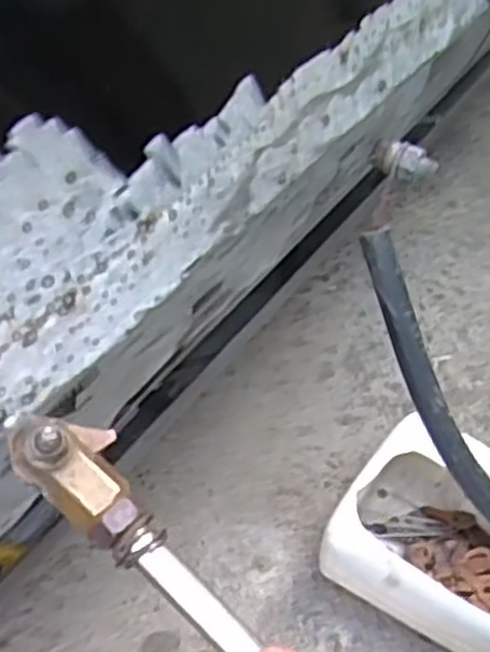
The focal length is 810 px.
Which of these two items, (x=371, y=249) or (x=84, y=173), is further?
(x=371, y=249)

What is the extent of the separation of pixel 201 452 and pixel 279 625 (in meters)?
0.194

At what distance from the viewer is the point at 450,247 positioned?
1009 millimetres

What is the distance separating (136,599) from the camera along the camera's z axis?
0.727 metres

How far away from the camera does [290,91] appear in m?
0.411

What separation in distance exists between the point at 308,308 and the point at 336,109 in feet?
1.694

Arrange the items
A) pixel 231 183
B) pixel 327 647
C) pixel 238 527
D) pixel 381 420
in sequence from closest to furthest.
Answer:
1. pixel 231 183
2. pixel 327 647
3. pixel 238 527
4. pixel 381 420

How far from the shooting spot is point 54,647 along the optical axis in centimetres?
70.1

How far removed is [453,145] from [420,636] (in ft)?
2.214

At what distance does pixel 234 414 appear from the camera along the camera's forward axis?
0.849 meters

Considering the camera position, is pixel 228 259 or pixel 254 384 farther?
pixel 254 384

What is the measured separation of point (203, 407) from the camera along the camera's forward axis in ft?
2.788

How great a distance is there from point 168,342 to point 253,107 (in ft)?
0.423

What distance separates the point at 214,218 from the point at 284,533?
17.72 inches

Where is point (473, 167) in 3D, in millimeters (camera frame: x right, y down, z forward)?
(314, -219, 1092)

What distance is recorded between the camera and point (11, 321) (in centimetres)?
31.7

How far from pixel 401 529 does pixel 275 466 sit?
141mm

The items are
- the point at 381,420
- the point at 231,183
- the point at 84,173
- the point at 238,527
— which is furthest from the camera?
the point at 381,420

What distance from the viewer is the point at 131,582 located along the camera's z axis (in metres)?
0.732

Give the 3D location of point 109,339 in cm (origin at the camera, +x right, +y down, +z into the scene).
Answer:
(-6.0, 0.6, 36.1)

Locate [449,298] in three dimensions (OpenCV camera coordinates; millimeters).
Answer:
(242, -33, 941)

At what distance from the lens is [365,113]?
1.582ft
